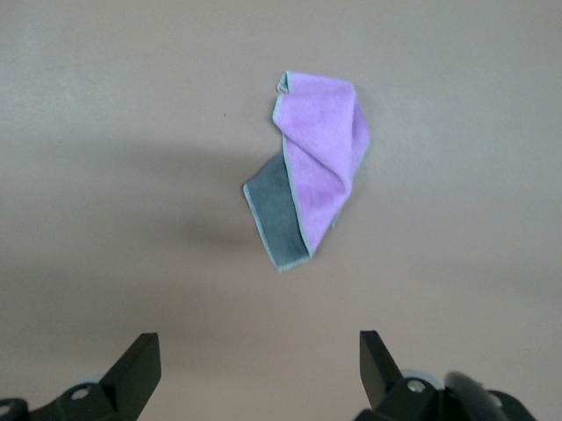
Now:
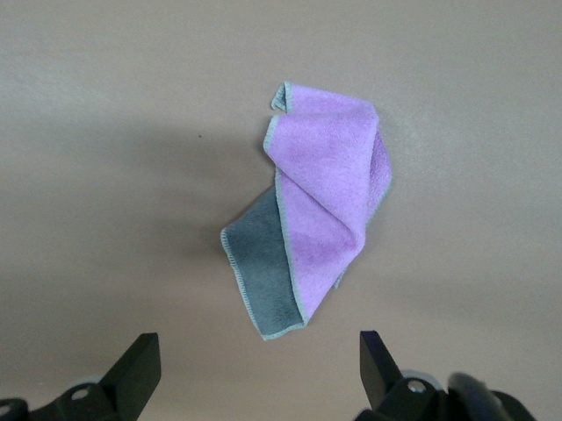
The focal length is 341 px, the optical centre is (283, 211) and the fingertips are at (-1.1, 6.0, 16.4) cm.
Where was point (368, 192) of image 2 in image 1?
[351, 148]
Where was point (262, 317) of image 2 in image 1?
[277, 253]
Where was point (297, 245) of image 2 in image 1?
[301, 193]
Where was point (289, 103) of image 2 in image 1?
[290, 86]
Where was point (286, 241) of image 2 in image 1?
[293, 191]
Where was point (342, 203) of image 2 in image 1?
[332, 156]
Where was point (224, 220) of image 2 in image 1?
[245, 179]
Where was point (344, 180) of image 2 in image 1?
[333, 139]
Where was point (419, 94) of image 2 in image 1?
[388, 74]
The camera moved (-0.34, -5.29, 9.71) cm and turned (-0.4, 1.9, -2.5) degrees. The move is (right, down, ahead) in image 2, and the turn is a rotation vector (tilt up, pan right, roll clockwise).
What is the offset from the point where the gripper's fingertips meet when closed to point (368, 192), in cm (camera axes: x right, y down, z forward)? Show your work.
Match in image 1: (351, 148)
Lens distortion: small
Corrected for the turn = (351, 148) rotated by (0.4, -1.9, 2.5) degrees = (342, 149)
Shift in y = 149 − 192 = -43 px
Pixels from centre = 149 − 211 = -62 px
Depth = (focal length × move down − pixels from centre × move ahead) / shift = (341 × (-5.29) − (-62) × 9.71) / (-43) = (-1803.89 − (-602.02)) / (-43) = -1201.87 / (-43) = 28.0 cm
Right of the camera = (x − centre x) × depth / focal length = (368 − 283) × 28.0 / 341 = 7.0 cm
Down from the camera = (y − centre y) × depth / focal length = (192 − 211) × 28.0 / 341 = -1.6 cm
From the fingertips = (right, down, depth) − fingertips = (7.0, -1.6, 28.0) − (-1.1, 6.0, 16.4) = (8.1, -7.6, 11.6) cm
If I closed now, would that point be between the fingertips? no
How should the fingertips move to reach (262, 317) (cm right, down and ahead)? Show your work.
Match in image 1: (277, 253)
Lens distortion: small
Corrected for the turn = (277, 253) rotated by (0.4, -1.9, 2.5) degrees = (264, 250)
Shift in y = 250 − 317 = -67 px
Pixels from centre = 250 − 211 = 39 px
Depth = (focal length × move down − pixels from centre × move ahead) / shift = (341 × (-5.29) − 39 × 9.71) / (-67) = (-1803.89 − 378.69) / (-67) = -2182.58 / (-67) = 32.6 cm
Right of the camera = (x − centre x) × depth / focal length = (262 − 283) × 32.6 / 341 = -2.0 cm
Down from the camera = (y − centre y) × depth / focal length = (317 − 211) × 32.6 / 341 = 10.1 cm
From the fingertips = (right, down, depth) − fingertips = (-2.0, 10.1, 32.6) − (-1.1, 6.0, 16.4) = (-0.9, 4.1, 16.2) cm
If I closed now, would that point be between the fingertips? no
